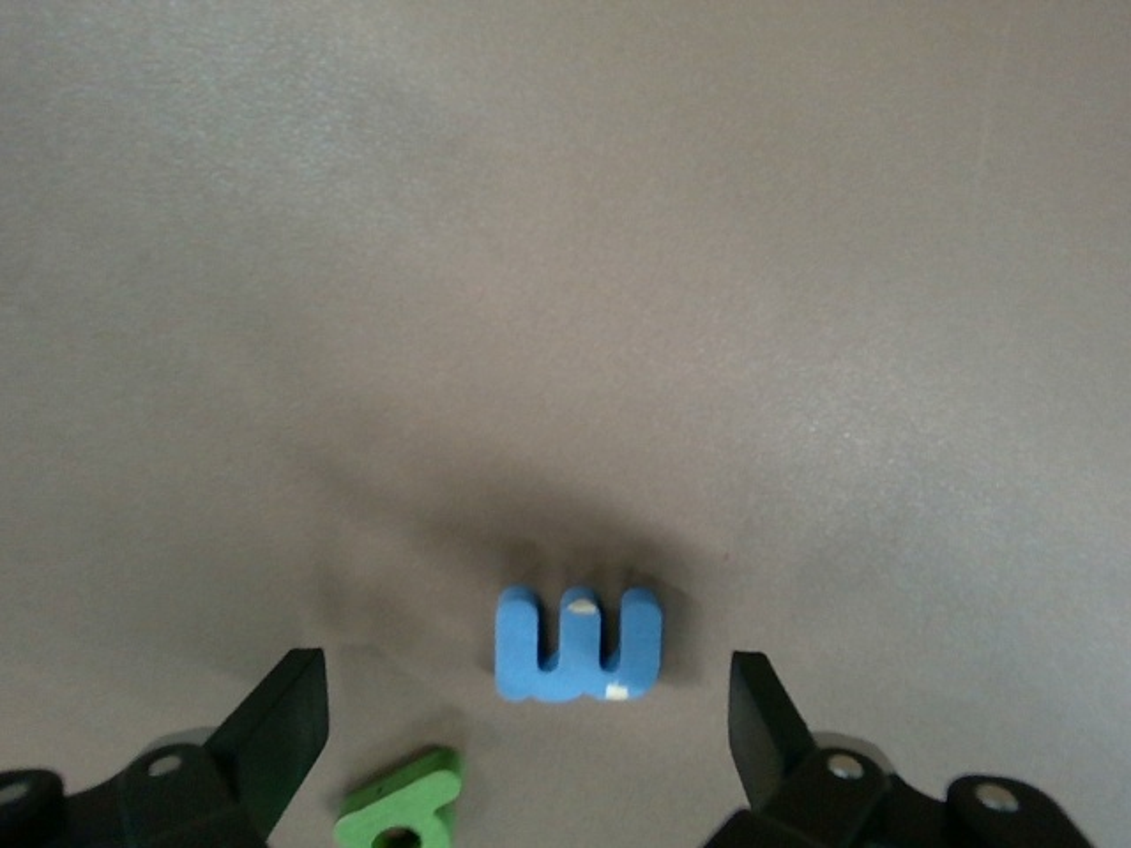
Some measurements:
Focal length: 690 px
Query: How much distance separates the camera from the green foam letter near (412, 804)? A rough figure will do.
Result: 156 mm.
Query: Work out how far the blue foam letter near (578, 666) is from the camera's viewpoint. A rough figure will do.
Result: 152 mm.
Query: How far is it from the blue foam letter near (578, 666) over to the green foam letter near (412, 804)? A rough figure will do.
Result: 50 mm.
